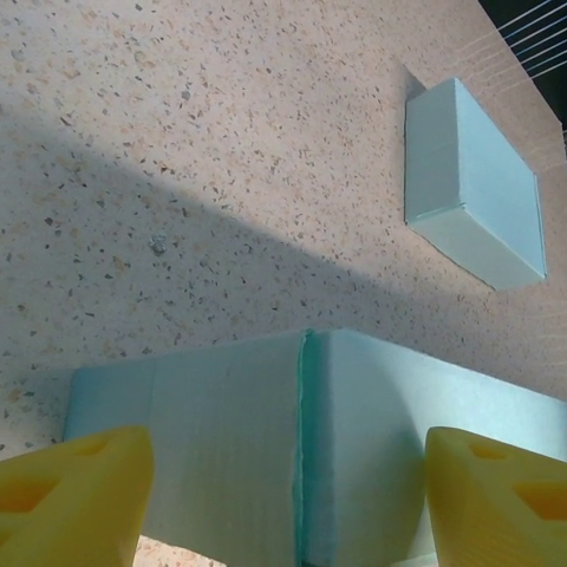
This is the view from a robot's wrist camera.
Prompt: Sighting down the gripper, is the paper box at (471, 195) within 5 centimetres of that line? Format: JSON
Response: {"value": false}

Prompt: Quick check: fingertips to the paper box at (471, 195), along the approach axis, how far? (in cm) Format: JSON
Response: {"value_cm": 22.7}

